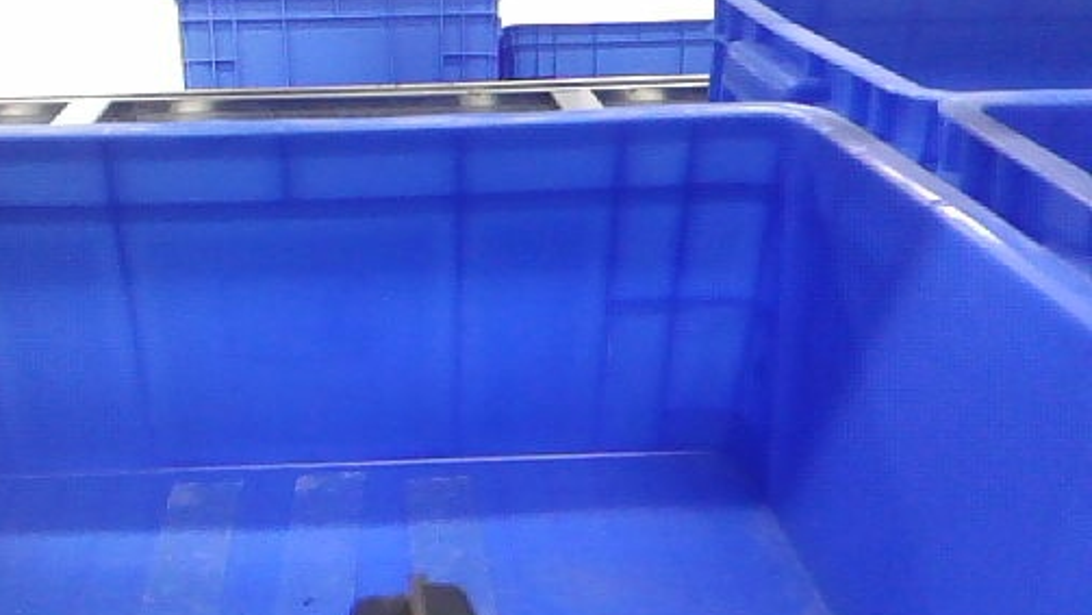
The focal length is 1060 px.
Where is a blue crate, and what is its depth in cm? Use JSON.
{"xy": [370, 35], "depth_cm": 107.9}
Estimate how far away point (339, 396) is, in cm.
45.1
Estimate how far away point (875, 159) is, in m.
0.344
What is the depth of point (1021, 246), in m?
0.281
